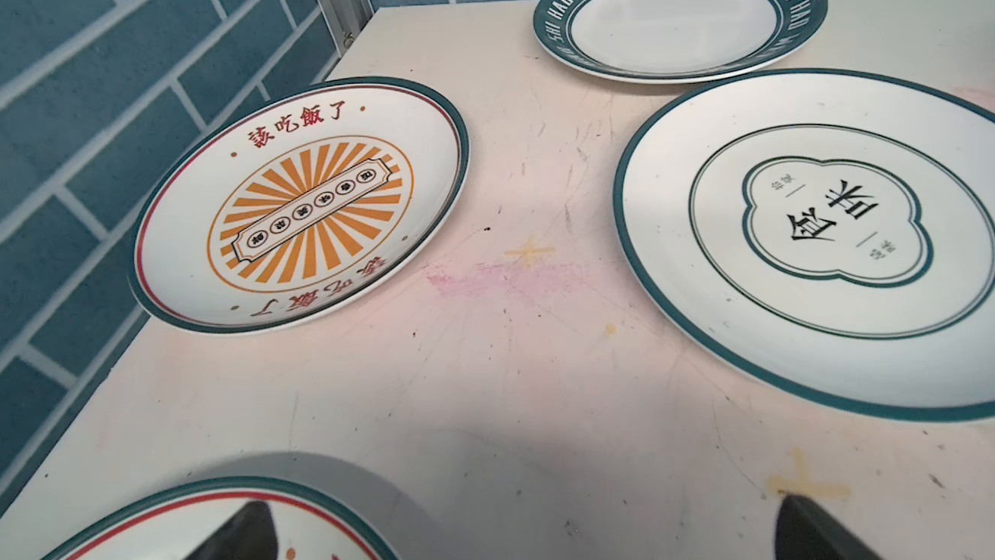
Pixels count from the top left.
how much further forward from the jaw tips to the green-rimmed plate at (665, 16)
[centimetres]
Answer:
roughly 31.6 centimetres
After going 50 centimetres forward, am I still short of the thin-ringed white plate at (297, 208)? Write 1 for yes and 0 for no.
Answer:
0
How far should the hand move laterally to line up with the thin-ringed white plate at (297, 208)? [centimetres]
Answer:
12.1 centimetres left
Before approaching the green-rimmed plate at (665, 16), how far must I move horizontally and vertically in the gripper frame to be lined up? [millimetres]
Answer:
105 millimetres right / 51 millimetres up
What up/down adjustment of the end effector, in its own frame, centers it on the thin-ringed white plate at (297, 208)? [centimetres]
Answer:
3.0 centimetres down
